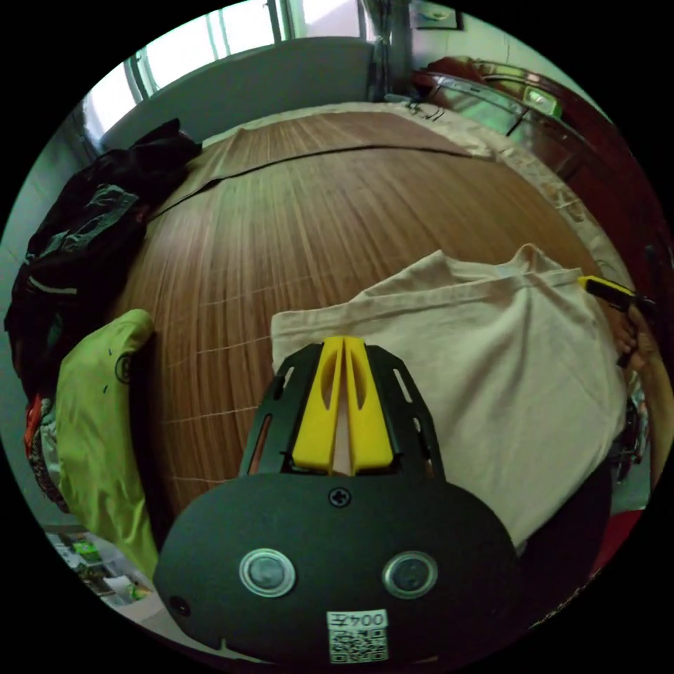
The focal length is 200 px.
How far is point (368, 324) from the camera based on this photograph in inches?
9.15

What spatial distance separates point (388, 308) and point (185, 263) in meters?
0.388

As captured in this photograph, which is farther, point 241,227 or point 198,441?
point 241,227

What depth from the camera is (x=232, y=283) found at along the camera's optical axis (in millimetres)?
269

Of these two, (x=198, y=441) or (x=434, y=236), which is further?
(x=434, y=236)

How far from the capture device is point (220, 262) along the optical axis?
11.49 inches

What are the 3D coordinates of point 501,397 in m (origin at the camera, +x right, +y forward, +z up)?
(0.201, 0.195, -0.066)

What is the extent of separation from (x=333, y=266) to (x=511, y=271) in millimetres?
301

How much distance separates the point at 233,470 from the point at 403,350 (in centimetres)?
24.7

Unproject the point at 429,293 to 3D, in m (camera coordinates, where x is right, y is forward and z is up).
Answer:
(0.118, 0.246, 0.070)

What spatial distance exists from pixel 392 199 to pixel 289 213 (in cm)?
20.9

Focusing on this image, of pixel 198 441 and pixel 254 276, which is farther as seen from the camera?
pixel 254 276

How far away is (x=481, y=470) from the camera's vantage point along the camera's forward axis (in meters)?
0.170

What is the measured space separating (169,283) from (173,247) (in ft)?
0.418

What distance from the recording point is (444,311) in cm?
23.6

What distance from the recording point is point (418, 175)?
37.5 centimetres

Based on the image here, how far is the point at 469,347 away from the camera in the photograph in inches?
8.61

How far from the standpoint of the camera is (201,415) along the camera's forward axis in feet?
0.673

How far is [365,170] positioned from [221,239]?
38.2 cm

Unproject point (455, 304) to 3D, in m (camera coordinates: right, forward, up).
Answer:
(0.154, 0.239, 0.055)

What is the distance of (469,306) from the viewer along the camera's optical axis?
23.7 cm
